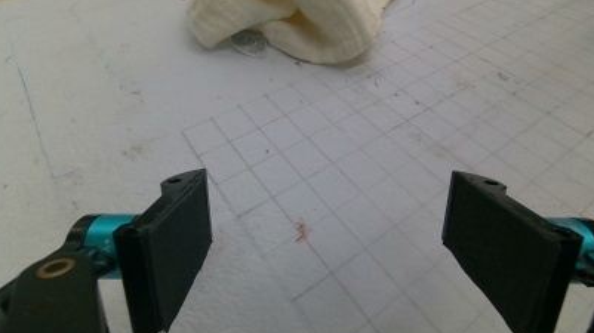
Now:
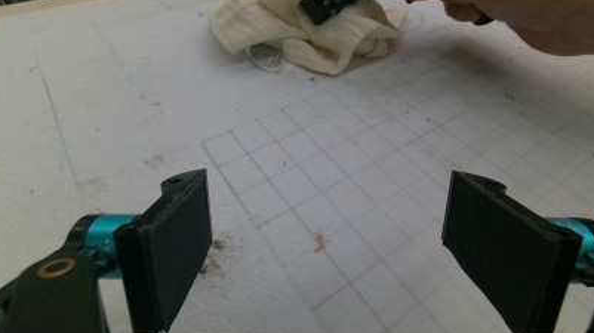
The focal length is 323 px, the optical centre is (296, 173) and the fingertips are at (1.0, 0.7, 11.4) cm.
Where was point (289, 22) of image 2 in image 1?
[268, 0]
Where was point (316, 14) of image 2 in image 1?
out of view
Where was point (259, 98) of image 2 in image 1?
[242, 84]
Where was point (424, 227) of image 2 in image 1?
[410, 213]
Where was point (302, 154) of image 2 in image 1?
[286, 141]
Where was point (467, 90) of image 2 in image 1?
[458, 70]
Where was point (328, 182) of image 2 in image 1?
[311, 169]
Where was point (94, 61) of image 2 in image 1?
[71, 49]
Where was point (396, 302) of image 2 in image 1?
[379, 292]
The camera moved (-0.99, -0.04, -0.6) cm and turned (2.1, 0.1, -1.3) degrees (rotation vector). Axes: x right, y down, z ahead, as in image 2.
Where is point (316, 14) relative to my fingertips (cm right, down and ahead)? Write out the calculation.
Match in image 1: out of view, so can't triangulate
Depth by eye ≈ 23.8 cm
Right of the camera = (x - centre x) * depth / focal length = (316 - 296) * 23.8 / 323 = 1.5 cm
Down from the camera = (y - centre y) * depth / focal length = (14 - 173) * 23.8 / 323 = -11.7 cm
From the fingertips = (right, down, depth) - fingertips = (1.5, -11.7, 23.8) - (1.0, 0.7, 11.4) = (0.5, -12.4, 12.4) cm
Would closing now pinch that exact spot? no
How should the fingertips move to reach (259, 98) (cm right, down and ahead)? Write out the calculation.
Match in image 1: (242, 84)
Lens distortion: small
With the camera's turn undone = (242, 84) rotated by (-2.1, -0.1, 1.3) degrees = (244, 95)
Shift in x = 244 - 259 = -15 px
Pixels from centre = 244 - 296 = -52 px
Depth = (focal length * move right - pixels from centre * move ahead) / shift = (323 * (-0.99) - (-52) * (-0.6)) / (-15) = (-319.77 - 31.2) / (-15) = -350.97 / (-15) = 23.4 cm
Right of the camera = (x - centre x) * depth / focal length = (259 - 296) * 23.4 / 323 = -2.7 cm
Down from the camera = (y - centre y) * depth / focal length = (98 - 173) * 23.4 / 323 = -5.4 cm
From the fingertips = (right, down, depth) - fingertips = (-2.7, -5.4, 23.4) - (1.0, 0.7, 11.4) = (-3.7, -6.1, 12.0) cm
Would closing now pinch that exact spot? no
